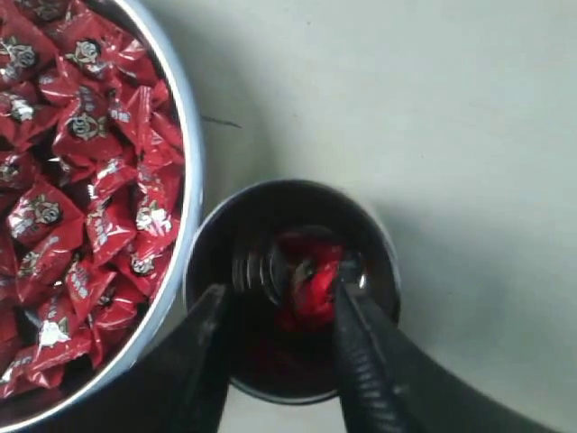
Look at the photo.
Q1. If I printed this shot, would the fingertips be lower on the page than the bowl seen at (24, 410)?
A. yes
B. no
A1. B

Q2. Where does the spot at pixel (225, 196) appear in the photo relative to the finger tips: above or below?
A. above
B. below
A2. A

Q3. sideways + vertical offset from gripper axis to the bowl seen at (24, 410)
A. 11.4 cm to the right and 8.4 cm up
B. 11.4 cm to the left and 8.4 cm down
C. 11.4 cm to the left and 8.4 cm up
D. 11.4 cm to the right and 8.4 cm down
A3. B

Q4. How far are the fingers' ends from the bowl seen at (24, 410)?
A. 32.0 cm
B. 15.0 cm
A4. B

